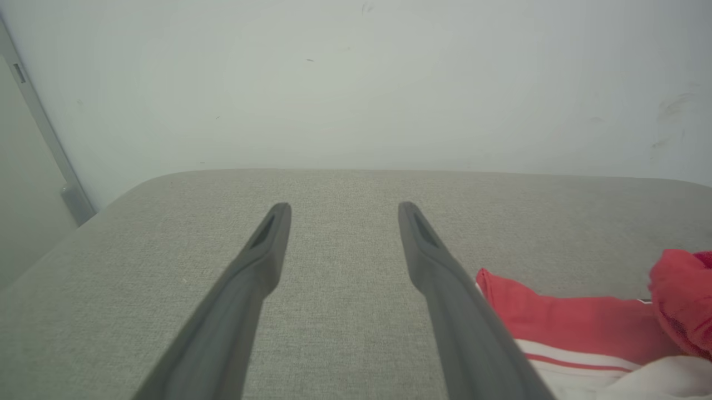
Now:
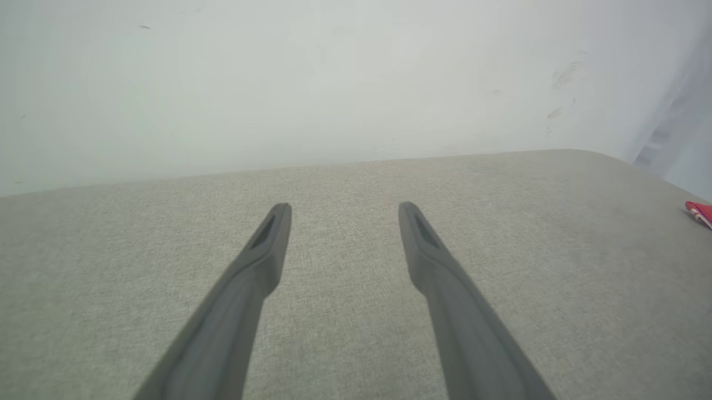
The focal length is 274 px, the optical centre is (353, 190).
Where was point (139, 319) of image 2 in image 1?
[333, 246]
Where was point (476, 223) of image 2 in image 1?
[568, 225]
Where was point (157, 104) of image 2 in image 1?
[307, 115]
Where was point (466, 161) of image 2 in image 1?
[561, 178]
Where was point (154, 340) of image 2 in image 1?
[346, 258]
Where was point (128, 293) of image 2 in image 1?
[323, 231]
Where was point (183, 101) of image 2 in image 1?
[325, 114]
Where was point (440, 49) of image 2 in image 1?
[541, 79]
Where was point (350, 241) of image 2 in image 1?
[464, 223]
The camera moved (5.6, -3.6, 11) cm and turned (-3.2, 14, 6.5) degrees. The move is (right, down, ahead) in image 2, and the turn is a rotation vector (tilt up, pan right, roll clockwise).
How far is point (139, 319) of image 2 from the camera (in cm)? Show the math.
In image 1: (333, 246)
Lens distortion: too large to triangulate
Estimated depth ~ 17.6 cm
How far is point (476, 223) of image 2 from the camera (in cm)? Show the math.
In image 1: (568, 225)
Lens distortion: small
Without the rotation = (568, 225) rotated by (3.2, -14, -6.5) degrees = (477, 188)
Parallax in y = 188 - 223 = -35 px
Pixels from centre = 188 - 190 = -2 px
Depth = (focal length * move down - pixels from centre * move ahead) / parallax = (274 * (-3.6) - (-2) * 11) / (-35) = (-986.4 - (-22)) / (-35) = -964.4 / (-35) = 27.6 cm
